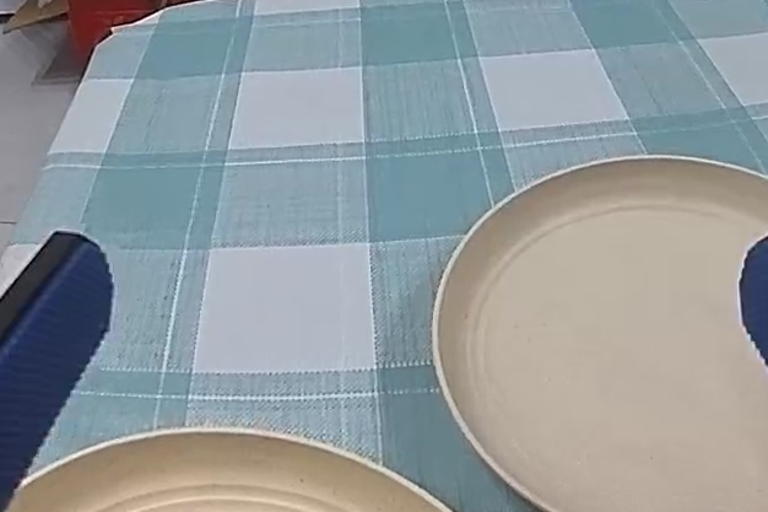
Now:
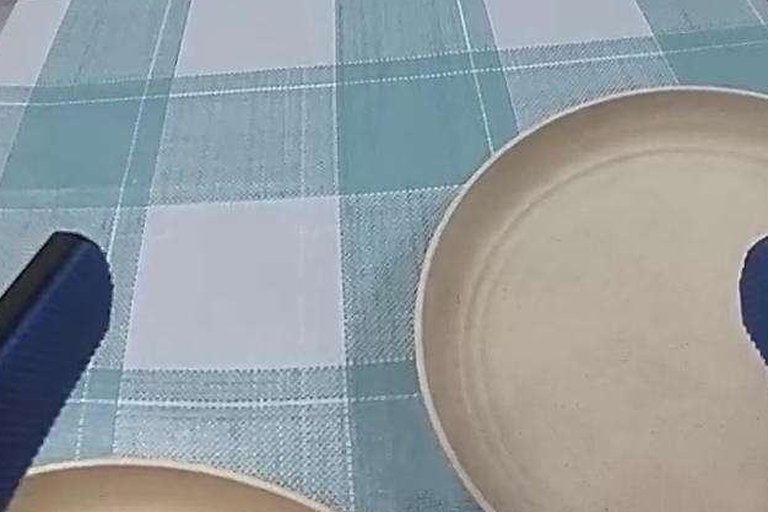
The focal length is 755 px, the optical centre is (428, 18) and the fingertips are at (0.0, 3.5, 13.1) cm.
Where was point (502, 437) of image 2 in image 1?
[509, 420]
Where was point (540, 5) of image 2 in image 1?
[534, 93]
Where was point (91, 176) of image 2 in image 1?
[161, 223]
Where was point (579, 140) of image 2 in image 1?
[564, 197]
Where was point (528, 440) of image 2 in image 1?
[531, 421]
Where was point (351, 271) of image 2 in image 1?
[380, 299]
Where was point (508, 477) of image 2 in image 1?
[515, 448]
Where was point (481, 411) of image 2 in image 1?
[491, 400]
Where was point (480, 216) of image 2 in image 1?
[482, 255]
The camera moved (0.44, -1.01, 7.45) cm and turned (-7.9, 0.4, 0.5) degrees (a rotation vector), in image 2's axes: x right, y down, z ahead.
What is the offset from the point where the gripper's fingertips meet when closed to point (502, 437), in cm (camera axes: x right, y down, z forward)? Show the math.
Match in image 1: (509, 420)
Lens distortion: large, but it has little effect on this depth
Corrected for the turn = (509, 420) rotated by (7.9, -0.4, -0.5) degrees = (502, 294)
Disparity in y = 294 - 437 = -143 px
Pixels from centre = 294 - 18 = 276 px
Depth = (focal length · move down - pixels from centre · move ahead) / disparity = (755 · (-1.01) - 276 · 7.45) / (-143) = (-762.55 - 2056.2) / (-143) = -2818.75 / (-143) = 19.7 cm
Right of the camera ≈ 2.2 cm
Down from the camera ≈ 12.3 cm
From the fingertips = (right, down, depth) - fingertips = (2.2, 12.3, 19.7) - (0.0, 3.5, 13.1) = (2.2, 8.8, 6.6) cm
Between the fingers? no
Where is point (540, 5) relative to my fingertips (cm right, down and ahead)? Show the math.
Match in image 1: (534, 93)
Lens distortion: too large to triangulate
Depth ≈ 37.4 cm
Right of the camera = (x - centre x) · depth / focal length = (540 - 428) · 37.4 / 755 = 5.5 cm
Down from the camera = (y - centre y) · depth / focal length = (5 - 18) · 37.4 / 755 = -0.6 cm
From the fingertips = (right, down, depth) - fingertips = (5.5, -0.6, 37.4) - (0.0, 3.5, 13.1) = (5.5, -4.1, 24.3) cm
Between the fingers? no
